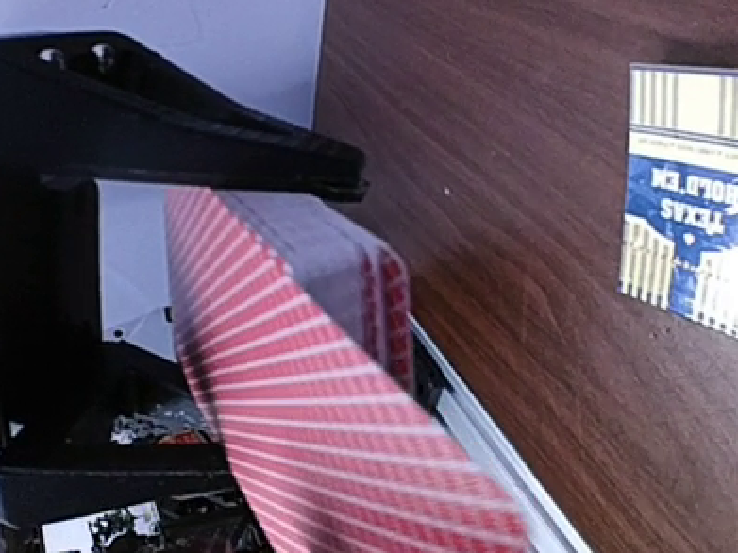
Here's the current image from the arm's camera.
depth of the spot at (236, 272) (cm)	10.0
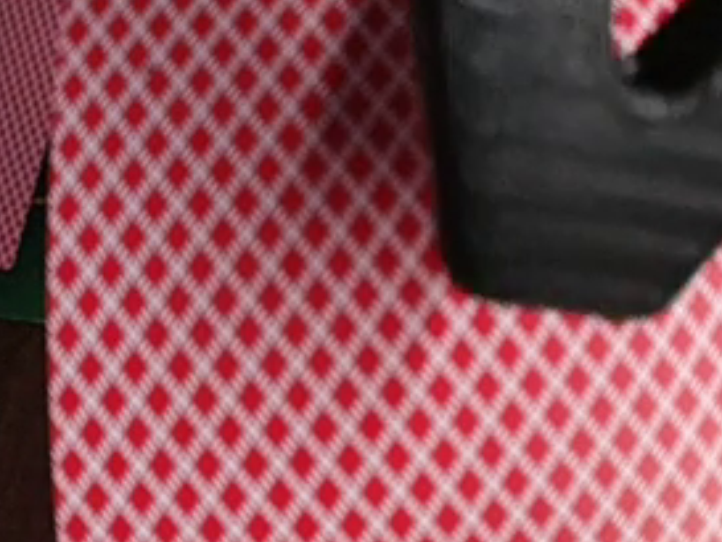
depth of the spot at (710, 453) (cm)	7.2
